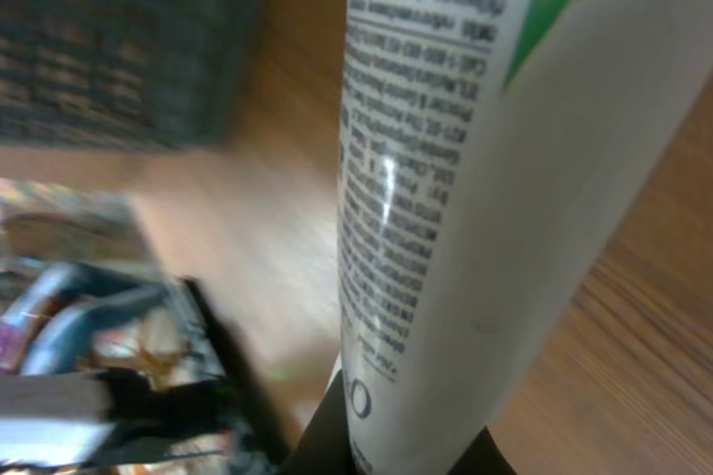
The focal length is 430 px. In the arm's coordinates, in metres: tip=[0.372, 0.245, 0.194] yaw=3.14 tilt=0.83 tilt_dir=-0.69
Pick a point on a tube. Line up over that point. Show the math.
Tube: pixel (474, 198)
Where the gripper would land: (617, 312)
Error right in the picture ≈ 0.034 m (as if seen from straight overhead; perspective puts the point's pixel left of the landing spot)
Error up in the picture ≈ 0.037 m
Picture right, in the arm's axes = (cos(yaw), sin(yaw)) = (cos(3.14), sin(3.14)) = (-1.000, 0.002)
Picture up, in the arm's axes = (-sin(yaw), cos(yaw)) = (-0.002, -1.000)
Move = error right × picture right + error up × picture up = 0.034 × (-1.000, 0.002) + 0.037 × (-0.002, -1.000) = (-0.034, -0.037) m
Goal = tip + move = (0.372, 0.245) + (-0.034, -0.037) = (0.338, 0.208) m
Distance to move = √((-0.034)² + (-0.037)²) = 0.050 m
Already lined up (within 0.02 m)? 0.050 ≥ 0.02, so no
